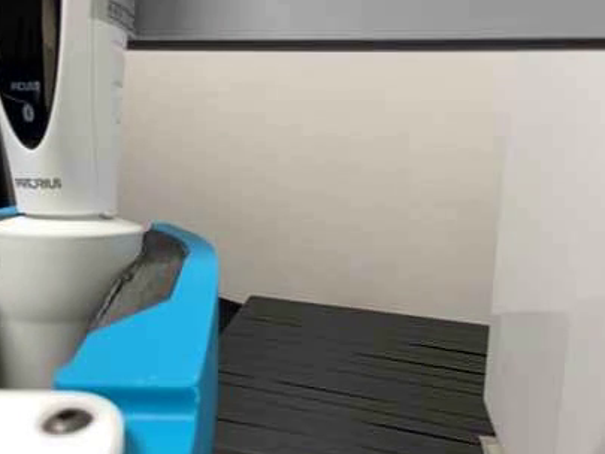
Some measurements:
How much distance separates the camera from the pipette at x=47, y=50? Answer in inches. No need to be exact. approximately 4 inches
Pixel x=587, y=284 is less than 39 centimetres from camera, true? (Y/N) Y
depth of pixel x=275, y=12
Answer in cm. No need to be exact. approximately 15 centimetres
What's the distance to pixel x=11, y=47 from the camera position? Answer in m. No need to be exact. approximately 0.11 metres
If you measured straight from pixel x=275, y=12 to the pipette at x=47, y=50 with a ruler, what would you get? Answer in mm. approximately 61 millimetres
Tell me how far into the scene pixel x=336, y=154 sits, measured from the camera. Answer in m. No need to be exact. approximately 0.82 metres
